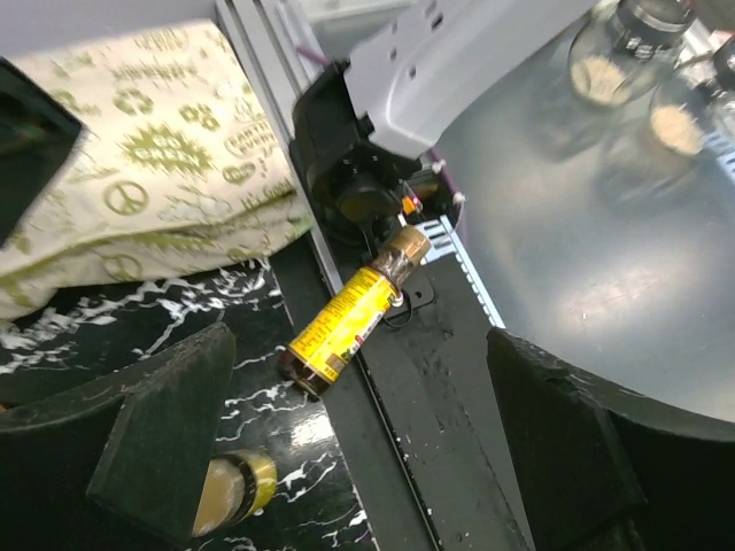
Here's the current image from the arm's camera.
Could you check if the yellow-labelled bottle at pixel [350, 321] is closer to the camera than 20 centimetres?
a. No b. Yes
a. No
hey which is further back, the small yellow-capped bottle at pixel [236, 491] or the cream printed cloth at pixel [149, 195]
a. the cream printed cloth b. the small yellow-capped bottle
a. the cream printed cloth
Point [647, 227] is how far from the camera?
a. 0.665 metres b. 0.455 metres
b. 0.455 metres
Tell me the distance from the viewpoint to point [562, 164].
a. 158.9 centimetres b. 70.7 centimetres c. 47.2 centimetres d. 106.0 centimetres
c. 47.2 centimetres
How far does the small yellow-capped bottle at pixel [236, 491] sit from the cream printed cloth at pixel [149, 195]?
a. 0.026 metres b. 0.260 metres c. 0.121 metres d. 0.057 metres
b. 0.260 metres
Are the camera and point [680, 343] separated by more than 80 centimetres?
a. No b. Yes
a. No
